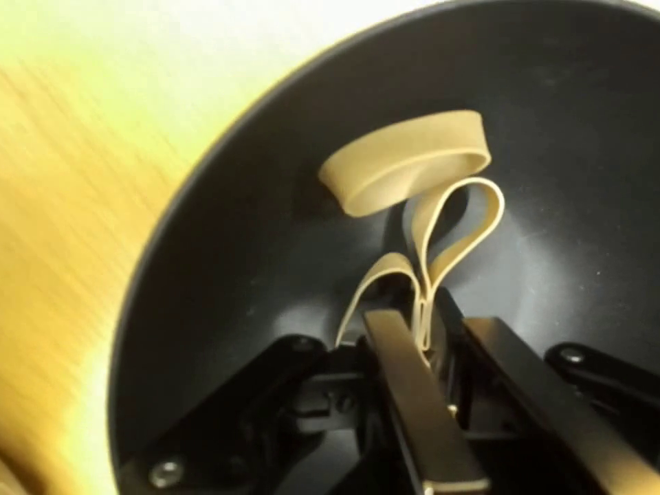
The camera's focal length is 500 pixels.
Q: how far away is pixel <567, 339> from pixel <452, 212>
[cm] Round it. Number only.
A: 7
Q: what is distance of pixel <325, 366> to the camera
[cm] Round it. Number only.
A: 11
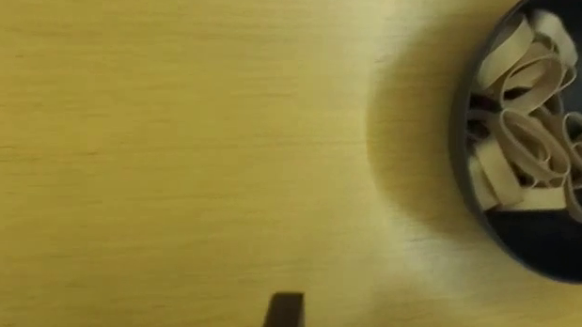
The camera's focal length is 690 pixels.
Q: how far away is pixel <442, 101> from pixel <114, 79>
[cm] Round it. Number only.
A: 19
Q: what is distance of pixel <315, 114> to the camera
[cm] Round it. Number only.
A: 40
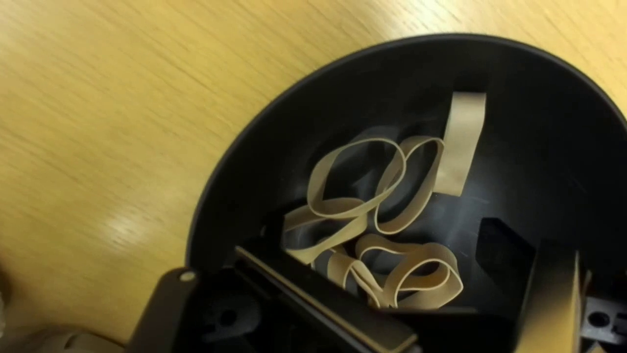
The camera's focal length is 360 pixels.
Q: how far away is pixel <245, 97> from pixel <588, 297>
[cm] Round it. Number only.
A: 15
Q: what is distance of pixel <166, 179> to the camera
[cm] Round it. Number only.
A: 18
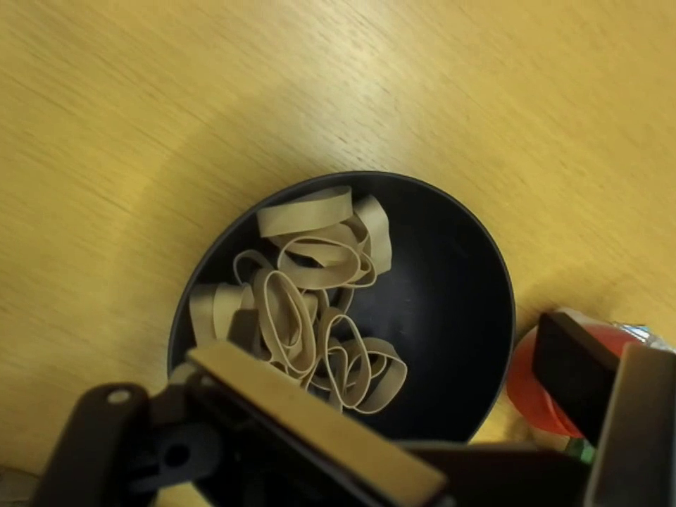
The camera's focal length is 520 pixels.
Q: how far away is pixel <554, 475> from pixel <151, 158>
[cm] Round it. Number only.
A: 23
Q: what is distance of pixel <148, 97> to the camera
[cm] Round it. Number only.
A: 25
